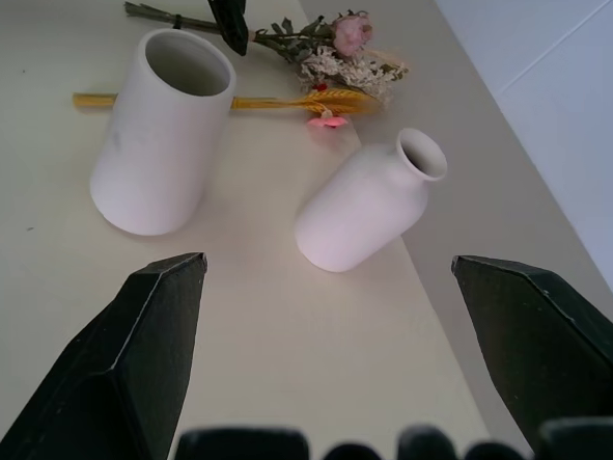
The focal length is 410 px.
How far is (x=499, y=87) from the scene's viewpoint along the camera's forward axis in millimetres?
748

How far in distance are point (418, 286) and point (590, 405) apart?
413 mm

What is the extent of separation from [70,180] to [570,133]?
706mm

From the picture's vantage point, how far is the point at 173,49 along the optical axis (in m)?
0.25

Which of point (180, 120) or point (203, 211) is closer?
point (180, 120)

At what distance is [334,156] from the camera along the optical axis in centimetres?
48.3

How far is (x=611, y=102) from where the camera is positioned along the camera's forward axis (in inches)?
23.99

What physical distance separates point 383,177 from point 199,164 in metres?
0.14

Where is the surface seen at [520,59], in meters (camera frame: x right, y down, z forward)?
(0.373, -0.297, 0.715)

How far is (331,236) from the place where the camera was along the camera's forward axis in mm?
361

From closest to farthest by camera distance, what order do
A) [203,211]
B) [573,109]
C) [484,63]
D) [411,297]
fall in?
[203,211] < [411,297] < [573,109] < [484,63]

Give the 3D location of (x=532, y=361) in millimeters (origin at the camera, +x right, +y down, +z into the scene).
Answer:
(41, 24, 74)

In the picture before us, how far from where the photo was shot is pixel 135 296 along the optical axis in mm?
69

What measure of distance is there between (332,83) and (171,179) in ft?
0.95

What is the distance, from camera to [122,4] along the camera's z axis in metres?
0.42

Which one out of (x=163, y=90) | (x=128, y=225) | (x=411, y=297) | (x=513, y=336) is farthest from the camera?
(x=411, y=297)

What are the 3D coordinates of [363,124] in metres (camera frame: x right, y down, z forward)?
(0.075, -0.140, 0.543)

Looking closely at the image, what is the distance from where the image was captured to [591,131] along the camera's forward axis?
63.3 centimetres

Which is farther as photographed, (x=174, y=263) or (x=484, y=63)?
(x=484, y=63)

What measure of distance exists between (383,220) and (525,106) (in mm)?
540

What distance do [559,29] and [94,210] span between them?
73.8 cm

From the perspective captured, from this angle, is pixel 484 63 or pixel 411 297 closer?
pixel 411 297

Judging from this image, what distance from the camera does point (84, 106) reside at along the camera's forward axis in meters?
0.34
